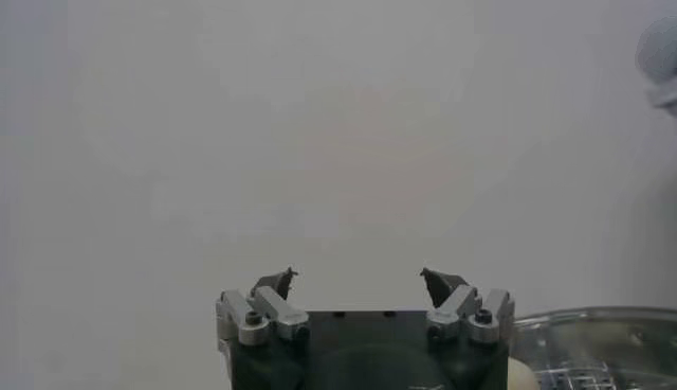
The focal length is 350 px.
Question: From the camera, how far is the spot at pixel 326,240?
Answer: It's roughly 70.5 cm from the lens.

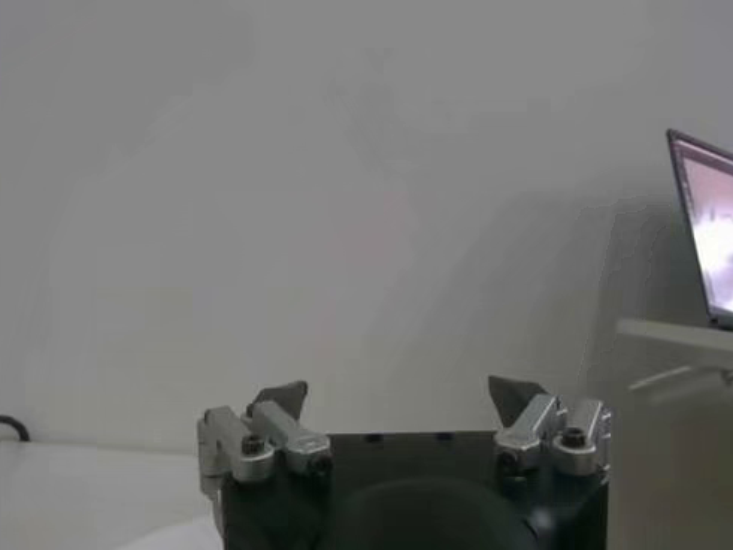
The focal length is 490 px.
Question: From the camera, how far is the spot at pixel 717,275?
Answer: It's roughly 53.9 cm from the lens.

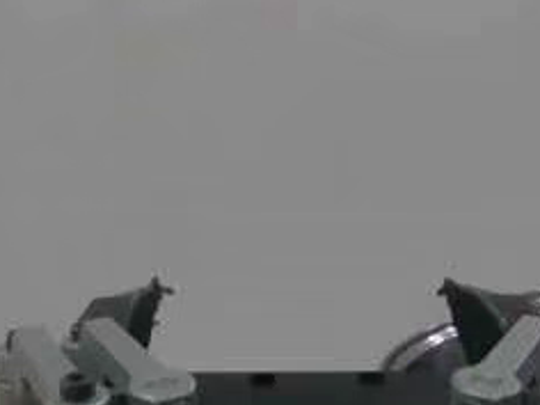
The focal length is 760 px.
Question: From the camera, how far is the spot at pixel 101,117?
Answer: It's roughly 69.0 cm from the lens.

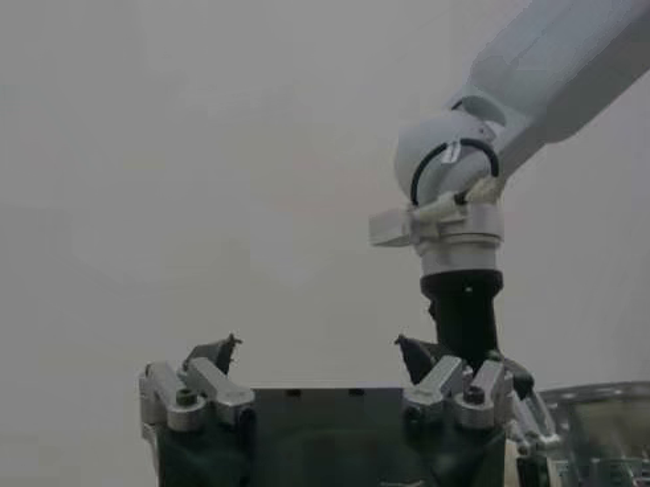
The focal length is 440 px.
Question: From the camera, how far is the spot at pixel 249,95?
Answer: It's roughly 70.3 cm from the lens.

